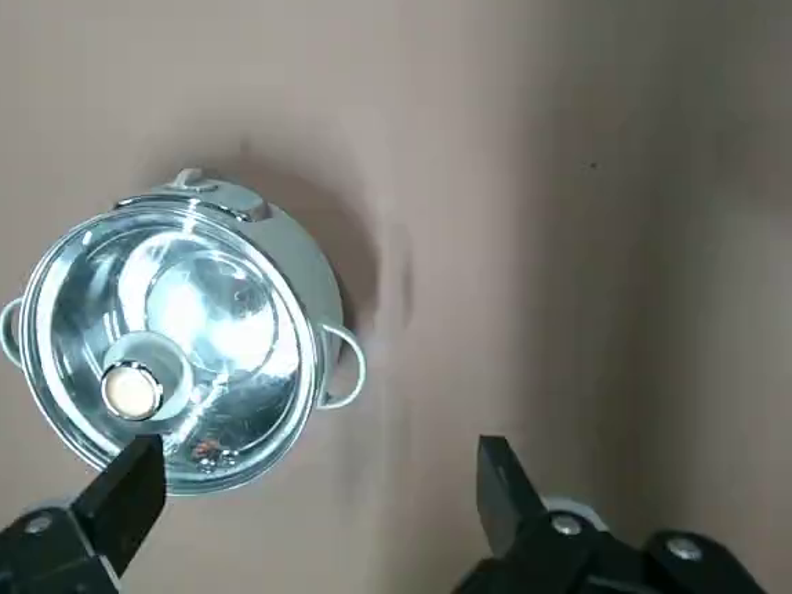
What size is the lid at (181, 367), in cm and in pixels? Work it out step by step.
Real size ≈ 24.5 cm
Opposite edges: (69, 234), (266, 468)
Size in pixels = √((266 - 69)² + (468 - 234)²) = 306 px
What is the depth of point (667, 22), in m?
0.447
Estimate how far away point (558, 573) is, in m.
0.083
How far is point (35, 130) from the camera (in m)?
0.539
